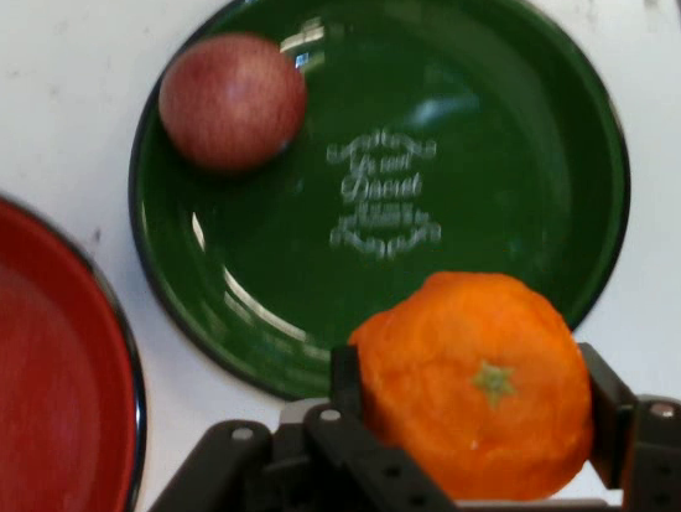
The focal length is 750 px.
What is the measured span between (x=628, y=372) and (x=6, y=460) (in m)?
0.287

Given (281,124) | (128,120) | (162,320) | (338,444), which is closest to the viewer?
(338,444)

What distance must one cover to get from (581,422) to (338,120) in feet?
0.830

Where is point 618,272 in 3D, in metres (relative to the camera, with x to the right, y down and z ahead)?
(0.131, 0.008, 0.360)

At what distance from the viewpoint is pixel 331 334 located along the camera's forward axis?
1.165ft

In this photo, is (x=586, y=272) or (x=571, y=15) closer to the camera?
(x=586, y=272)

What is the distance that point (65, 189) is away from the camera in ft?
1.243

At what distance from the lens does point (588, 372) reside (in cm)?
16.4

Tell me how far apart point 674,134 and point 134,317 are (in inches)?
10.99

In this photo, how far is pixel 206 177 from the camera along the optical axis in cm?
37.3

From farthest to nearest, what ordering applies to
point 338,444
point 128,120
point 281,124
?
point 128,120 > point 281,124 > point 338,444

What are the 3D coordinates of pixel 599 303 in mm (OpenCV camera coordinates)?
(122, 22, 356)

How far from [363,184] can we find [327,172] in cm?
1.9

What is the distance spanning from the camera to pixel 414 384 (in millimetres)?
159

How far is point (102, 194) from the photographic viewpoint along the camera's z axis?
1.238ft

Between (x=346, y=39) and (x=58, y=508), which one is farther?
(x=346, y=39)

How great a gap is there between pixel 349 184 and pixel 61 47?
172 millimetres

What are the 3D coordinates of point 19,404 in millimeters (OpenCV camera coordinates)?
(-150, 69, 350)

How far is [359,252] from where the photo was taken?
36.4 cm

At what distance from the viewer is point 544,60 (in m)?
0.368

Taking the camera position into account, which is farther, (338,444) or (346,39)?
(346,39)

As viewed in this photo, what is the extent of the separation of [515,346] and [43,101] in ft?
1.041

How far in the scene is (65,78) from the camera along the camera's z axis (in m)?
0.394
